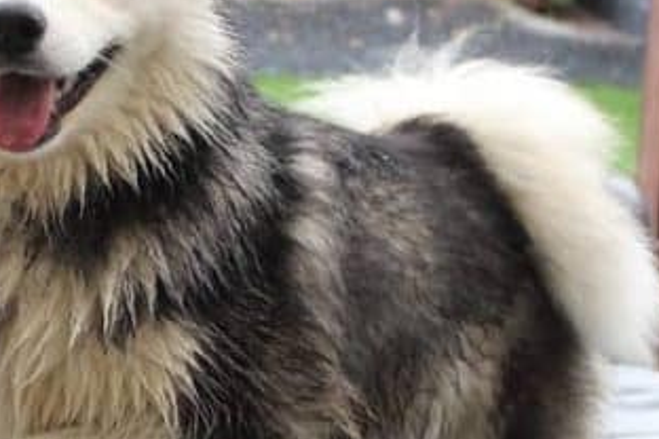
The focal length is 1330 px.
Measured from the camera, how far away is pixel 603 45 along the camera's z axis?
363 inches

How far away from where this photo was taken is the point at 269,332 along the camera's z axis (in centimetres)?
163

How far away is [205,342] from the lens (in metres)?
1.58

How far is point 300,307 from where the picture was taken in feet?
5.49

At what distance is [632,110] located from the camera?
784 cm

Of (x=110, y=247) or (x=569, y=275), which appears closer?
(x=110, y=247)

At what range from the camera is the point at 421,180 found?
1902 mm

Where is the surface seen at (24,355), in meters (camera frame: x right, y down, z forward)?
(-0.37, 0.17, 1.58)

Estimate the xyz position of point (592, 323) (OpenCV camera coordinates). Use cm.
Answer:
(38, 15, 200)

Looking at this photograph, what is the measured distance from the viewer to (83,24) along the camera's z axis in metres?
1.50

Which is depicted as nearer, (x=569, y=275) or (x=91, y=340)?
(x=91, y=340)

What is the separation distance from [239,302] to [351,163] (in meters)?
0.30

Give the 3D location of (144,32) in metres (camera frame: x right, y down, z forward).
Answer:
(-0.22, -0.23, 1.59)

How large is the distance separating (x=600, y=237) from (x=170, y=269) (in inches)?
27.4

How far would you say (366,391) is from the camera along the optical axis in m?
1.75

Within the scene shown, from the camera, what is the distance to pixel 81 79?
156 centimetres

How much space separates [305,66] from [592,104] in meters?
7.31

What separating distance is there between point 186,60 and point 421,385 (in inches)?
22.3

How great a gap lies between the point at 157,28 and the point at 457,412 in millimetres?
715

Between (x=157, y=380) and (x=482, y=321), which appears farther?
(x=482, y=321)
